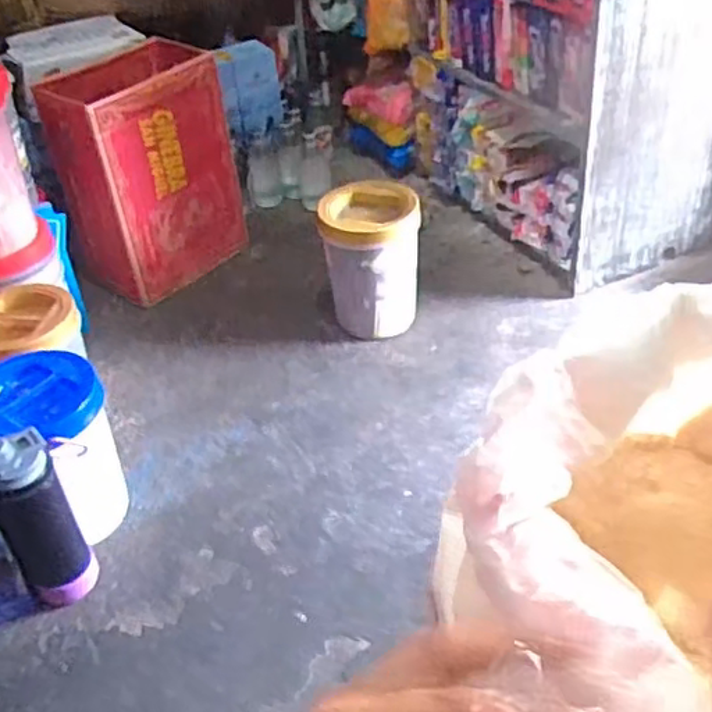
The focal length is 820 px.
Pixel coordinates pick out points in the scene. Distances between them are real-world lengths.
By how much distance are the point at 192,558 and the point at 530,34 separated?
39.38 inches

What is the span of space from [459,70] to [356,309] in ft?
1.768

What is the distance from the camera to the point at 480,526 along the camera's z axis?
42.2 cm

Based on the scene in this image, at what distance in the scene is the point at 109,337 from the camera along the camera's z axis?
4.830ft

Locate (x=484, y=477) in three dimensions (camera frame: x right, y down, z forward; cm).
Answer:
(6.7, 6.4, 43.7)

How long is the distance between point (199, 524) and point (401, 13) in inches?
43.87

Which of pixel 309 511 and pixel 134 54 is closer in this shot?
pixel 309 511

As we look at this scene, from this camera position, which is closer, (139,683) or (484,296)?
(139,683)

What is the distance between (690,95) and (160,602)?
1146 millimetres

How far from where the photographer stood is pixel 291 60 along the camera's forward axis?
1914mm

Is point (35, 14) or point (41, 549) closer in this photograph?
point (41, 549)

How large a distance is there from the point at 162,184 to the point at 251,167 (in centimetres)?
37.4

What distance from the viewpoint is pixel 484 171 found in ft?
5.464

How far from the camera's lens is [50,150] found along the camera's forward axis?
1489 mm

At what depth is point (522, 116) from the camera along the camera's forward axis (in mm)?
1511

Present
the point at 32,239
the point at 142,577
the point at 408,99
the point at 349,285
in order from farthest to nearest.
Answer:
1. the point at 408,99
2. the point at 349,285
3. the point at 32,239
4. the point at 142,577

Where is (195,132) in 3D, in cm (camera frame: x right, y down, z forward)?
(-29.6, -41.1, 149.6)

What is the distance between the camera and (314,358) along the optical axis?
1463mm

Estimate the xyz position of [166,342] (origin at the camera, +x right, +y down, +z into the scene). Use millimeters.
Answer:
(-342, -24, 1468)

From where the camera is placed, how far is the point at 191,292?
5.463ft

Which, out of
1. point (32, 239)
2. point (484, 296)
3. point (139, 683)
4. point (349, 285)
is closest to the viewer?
point (139, 683)

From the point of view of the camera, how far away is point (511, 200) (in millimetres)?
1619

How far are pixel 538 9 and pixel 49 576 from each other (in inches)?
44.60
